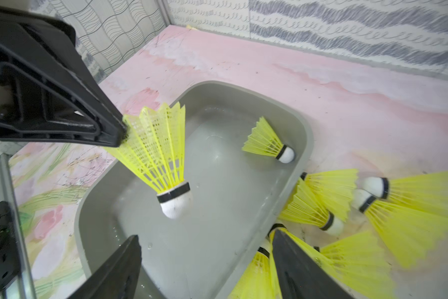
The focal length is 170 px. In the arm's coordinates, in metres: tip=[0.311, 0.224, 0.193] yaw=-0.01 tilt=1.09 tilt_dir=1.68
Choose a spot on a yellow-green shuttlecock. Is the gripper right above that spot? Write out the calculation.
Yellow-green shuttlecock: at (400, 235)
Going straight down, the gripper lands at: (232, 262)
Gap right in the picture ≈ 0.182 m
Gap up in the picture ≈ 0.020 m
Picture right, in the arm's axes = (cos(yaw), sin(yaw)) = (cos(-0.01), sin(-0.01)) = (1.000, -0.010)
Picture up, in the arm's axes = (-sin(yaw), cos(yaw)) = (0.010, 1.000)
Move = gap right × picture right + gap up × picture up = 0.182 × (1.000, -0.010) + 0.020 × (0.010, 1.000) = (0.182, 0.018) m
New position = tip + move = (0.311, 0.224) + (0.182, 0.018) = (0.493, 0.242) m
Distance to move = √(0.182² + 0.018²) = 0.183 m
Lined up (within 0.02 m)? 0.183 ≥ 0.02, so no
